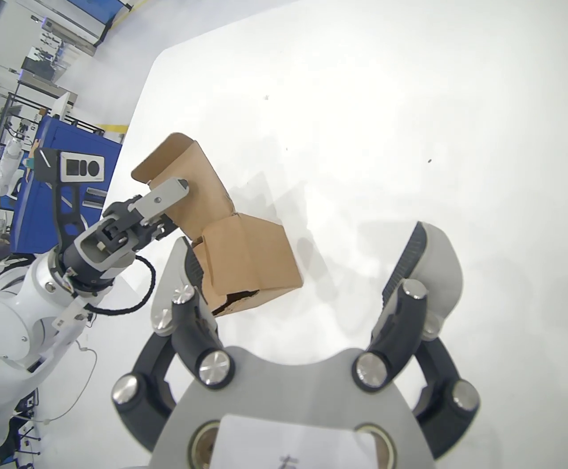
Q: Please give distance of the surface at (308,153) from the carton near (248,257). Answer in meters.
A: around 0.159 m
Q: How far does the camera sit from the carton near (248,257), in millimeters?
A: around 185 mm
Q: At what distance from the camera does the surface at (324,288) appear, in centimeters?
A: around 23.3 cm
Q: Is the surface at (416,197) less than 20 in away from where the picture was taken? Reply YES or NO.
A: YES
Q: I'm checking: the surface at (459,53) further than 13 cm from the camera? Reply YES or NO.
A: YES
